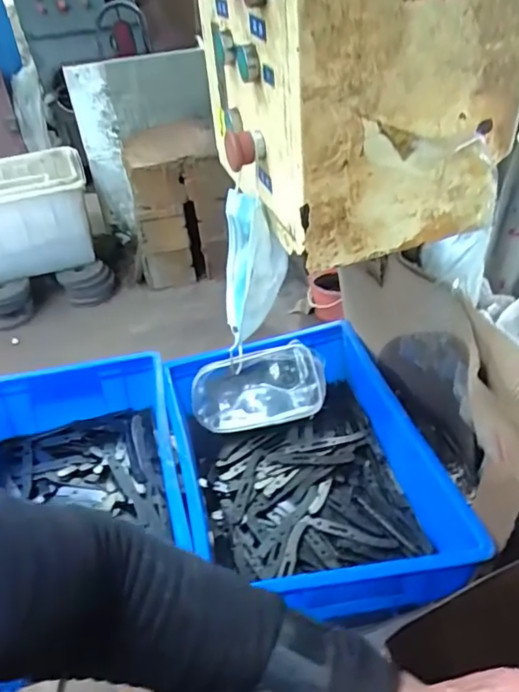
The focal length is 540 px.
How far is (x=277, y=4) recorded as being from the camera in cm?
38.6

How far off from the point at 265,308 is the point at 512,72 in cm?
30.2

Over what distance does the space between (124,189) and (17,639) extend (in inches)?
90.47

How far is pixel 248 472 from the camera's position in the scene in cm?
75.7

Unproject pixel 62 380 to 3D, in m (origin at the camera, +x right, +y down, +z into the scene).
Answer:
(-0.304, 0.053, 0.832)

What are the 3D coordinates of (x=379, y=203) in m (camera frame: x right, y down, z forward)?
(0.104, -0.124, 0.468)

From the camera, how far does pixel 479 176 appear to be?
482mm

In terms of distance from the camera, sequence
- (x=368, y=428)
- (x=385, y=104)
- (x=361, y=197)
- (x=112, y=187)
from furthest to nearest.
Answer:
(x=112, y=187) > (x=368, y=428) > (x=361, y=197) > (x=385, y=104)

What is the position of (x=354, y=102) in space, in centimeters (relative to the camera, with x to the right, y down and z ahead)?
(7.1, -18.3, 40.5)

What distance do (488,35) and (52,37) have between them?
262.5 centimetres

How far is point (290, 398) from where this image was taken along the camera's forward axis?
2.629 feet

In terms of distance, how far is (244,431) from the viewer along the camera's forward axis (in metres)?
0.805

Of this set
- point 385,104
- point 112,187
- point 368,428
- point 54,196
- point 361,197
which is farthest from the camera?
point 112,187

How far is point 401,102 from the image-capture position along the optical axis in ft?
1.372

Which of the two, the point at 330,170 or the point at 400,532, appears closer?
the point at 330,170

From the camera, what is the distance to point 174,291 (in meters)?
2.176

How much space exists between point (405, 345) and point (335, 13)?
0.421 meters

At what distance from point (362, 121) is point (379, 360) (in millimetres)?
415

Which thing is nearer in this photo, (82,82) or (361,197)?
(361,197)

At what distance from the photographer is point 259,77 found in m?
0.463

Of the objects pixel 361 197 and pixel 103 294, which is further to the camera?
pixel 103 294

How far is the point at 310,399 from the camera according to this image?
0.800 meters

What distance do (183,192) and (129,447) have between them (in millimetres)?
1460
